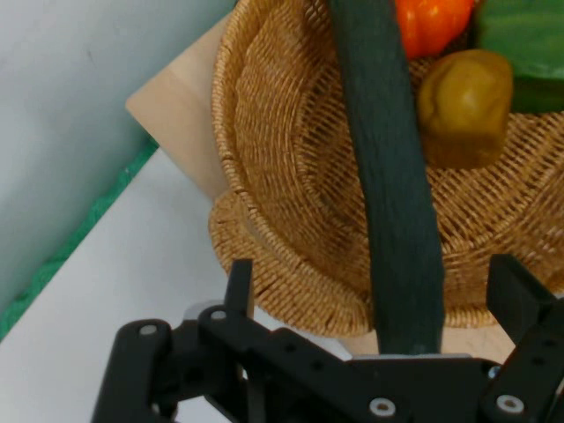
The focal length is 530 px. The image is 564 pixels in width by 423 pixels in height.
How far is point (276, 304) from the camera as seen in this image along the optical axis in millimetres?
244

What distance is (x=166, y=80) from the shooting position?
0.406 meters

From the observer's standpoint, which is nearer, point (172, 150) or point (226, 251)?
point (226, 251)

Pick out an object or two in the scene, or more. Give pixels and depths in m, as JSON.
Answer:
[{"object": "basket", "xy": [291, 176], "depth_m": 0.370}, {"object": "cucumber", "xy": [391, 193], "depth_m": 0.271}]

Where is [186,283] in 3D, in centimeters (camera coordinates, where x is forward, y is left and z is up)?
(38.2, 6.9, -5.2)

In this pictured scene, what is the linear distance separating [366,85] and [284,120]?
3.86 inches

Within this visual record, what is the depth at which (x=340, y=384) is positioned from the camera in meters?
0.101

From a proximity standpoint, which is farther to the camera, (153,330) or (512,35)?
(512,35)

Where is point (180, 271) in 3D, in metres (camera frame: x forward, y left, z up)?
(0.384, 0.074, -0.044)

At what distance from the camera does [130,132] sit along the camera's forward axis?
2.097 feet

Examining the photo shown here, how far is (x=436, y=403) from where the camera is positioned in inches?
4.09

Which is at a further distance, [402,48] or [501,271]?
[402,48]

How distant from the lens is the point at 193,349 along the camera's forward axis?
5.15 inches

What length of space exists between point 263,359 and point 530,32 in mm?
292

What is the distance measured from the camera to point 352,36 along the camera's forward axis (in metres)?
0.303

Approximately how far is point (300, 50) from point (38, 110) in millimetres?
276

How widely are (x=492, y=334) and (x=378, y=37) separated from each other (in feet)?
0.646

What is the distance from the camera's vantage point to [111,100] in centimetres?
58.3
